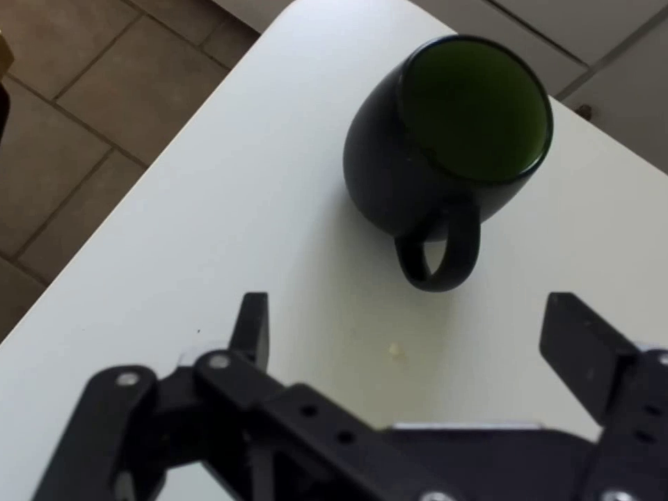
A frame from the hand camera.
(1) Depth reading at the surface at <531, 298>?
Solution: approx. 37.3 cm
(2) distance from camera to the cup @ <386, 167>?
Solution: approx. 28.1 cm
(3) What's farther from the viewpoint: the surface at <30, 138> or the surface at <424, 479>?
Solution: the surface at <30, 138>
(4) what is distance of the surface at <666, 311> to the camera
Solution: approx. 40.0 cm
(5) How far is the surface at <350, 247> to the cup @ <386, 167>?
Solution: approx. 8.1 cm
